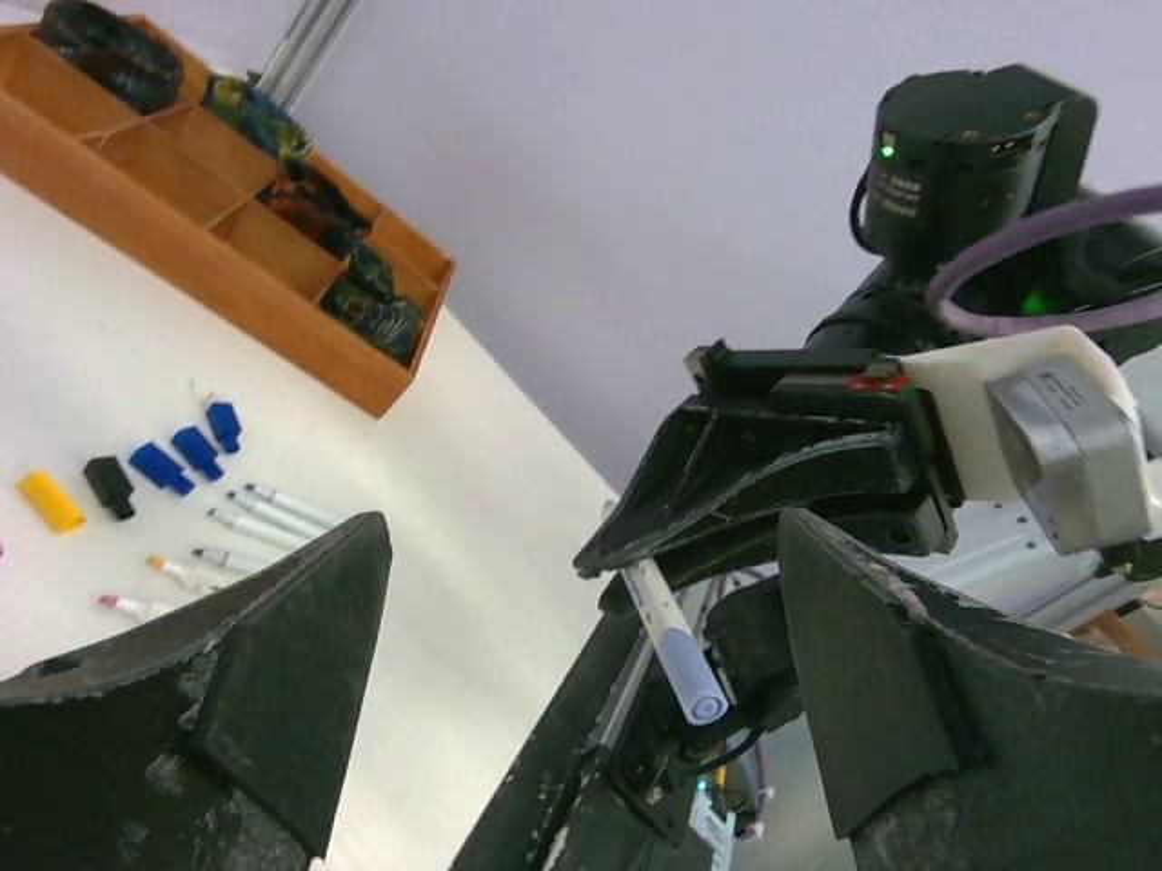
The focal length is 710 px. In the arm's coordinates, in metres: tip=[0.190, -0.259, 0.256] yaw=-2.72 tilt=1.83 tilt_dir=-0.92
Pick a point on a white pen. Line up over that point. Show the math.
White pen: at (236, 521)
Going straight down, the gripper lands: below the picture
Error right in the picture ~ -0.049 m
Error up in the picture ~ 0.198 m
Picture right, in the arm's axes = (cos(yaw), sin(yaw)) = (cos(-2.72), sin(-2.72)) = (-0.912, -0.409)
Picture up, in the arm's axes = (-sin(yaw), cos(yaw)) = (0.409, -0.912)
Move = error right * picture right + error up * picture up = -0.049 * (-0.912, -0.409) + 0.198 * (0.409, -0.912) = (0.126, -0.161) m
New position = tip + move = (0.190, -0.259) + (0.126, -0.161) = (0.316, -0.420) m
Length of the move = sqrt(0.126**2 + (-0.161)**2) = 0.204 m
Lined up before moving (within 0.02 m)? 0.204 >= 0.02, so no
